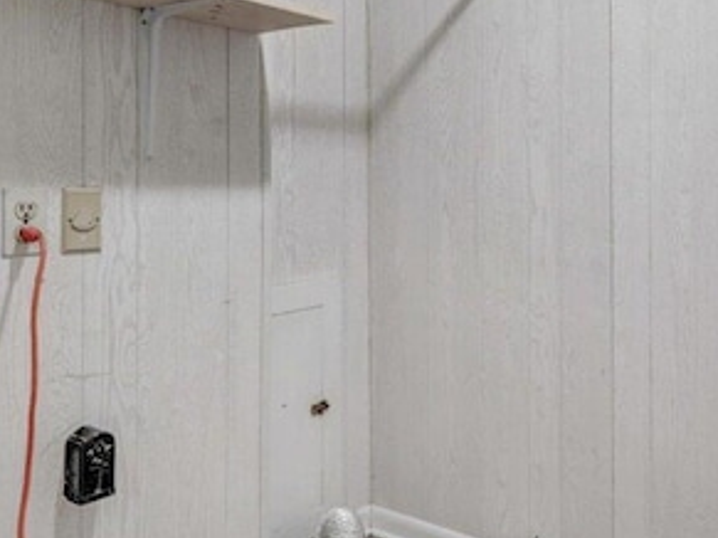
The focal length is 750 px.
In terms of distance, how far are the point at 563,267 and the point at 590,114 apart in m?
0.42

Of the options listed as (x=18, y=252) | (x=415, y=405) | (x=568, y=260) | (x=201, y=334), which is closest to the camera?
(x=18, y=252)

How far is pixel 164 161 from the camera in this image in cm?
155

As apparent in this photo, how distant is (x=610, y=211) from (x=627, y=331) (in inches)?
12.3

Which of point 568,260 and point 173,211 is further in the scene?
point 568,260

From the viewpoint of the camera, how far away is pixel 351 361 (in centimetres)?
243

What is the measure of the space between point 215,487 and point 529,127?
1.15m

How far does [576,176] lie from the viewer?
1915 mm

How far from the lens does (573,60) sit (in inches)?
74.0

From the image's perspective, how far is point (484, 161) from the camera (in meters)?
2.10

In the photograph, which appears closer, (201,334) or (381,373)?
(201,334)

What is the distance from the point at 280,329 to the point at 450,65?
89 centimetres

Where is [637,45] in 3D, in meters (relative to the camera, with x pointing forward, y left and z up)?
(1.75, -0.70, 0.56)

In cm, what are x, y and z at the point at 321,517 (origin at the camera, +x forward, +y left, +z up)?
(237, 8, -71)

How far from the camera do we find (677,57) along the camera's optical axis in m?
1.68

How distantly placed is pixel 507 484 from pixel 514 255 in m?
0.65

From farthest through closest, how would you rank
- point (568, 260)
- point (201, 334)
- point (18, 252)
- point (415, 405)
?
point (415, 405)
point (568, 260)
point (201, 334)
point (18, 252)

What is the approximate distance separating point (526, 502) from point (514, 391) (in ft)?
1.00

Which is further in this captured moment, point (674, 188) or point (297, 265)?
point (297, 265)

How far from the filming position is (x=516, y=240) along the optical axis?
2.07m

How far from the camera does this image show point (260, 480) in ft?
5.88

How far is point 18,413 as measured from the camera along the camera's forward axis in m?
1.42

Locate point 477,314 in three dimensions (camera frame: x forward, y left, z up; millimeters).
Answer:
(2177, -350, -129)
